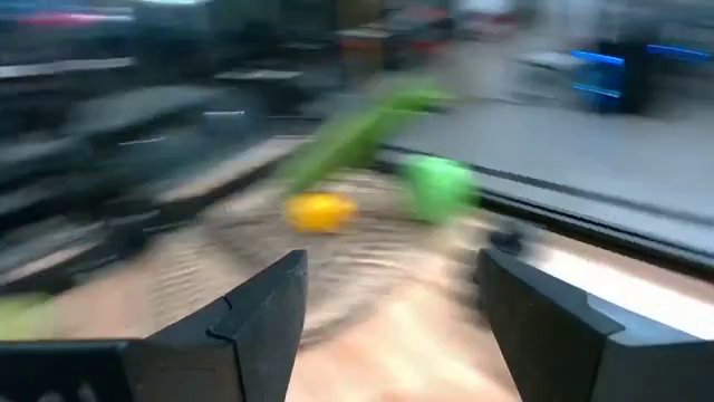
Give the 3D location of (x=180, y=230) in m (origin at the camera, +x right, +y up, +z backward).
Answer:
(-0.297, -0.047, -0.581)

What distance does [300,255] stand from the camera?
0.100 meters

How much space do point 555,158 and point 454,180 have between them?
77.59 inches

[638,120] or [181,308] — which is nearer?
[181,308]

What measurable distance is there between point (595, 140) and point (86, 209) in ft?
8.141

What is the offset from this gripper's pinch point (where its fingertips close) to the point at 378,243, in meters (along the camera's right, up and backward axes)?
(0.007, -0.032, -0.325)

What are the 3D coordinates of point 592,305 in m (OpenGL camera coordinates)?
(0.044, -0.020, -0.068)

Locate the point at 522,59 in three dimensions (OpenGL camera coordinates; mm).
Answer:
(1507, 1348, -3421)

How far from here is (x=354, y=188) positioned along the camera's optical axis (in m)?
0.558

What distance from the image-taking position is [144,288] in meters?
0.467

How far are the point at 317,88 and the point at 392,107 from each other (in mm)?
3359

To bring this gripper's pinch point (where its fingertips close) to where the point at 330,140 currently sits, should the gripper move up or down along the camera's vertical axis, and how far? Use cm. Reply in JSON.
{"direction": "up", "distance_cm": 8.4}

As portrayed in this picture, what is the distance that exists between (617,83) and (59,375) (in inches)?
119.21

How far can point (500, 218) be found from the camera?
0.422 m

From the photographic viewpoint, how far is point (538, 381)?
76 millimetres

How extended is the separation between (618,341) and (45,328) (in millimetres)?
616

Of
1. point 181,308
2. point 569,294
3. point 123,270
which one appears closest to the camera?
point 569,294

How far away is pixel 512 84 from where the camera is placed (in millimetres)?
3305

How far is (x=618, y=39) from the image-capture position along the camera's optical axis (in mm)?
2315

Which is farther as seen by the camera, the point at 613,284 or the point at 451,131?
the point at 451,131

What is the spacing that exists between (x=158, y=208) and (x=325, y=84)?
10.352 feet

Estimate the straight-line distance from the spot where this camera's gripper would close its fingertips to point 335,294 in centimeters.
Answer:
28.6

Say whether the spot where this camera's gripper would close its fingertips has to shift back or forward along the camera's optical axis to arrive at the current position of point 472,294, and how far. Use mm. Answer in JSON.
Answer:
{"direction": "forward", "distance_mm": 234}

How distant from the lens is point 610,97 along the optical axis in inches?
96.33

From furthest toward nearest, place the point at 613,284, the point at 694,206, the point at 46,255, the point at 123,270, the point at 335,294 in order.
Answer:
the point at 694,206, the point at 46,255, the point at 123,270, the point at 335,294, the point at 613,284

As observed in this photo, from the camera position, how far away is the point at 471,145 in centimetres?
247.9

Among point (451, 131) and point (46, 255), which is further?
point (451, 131)
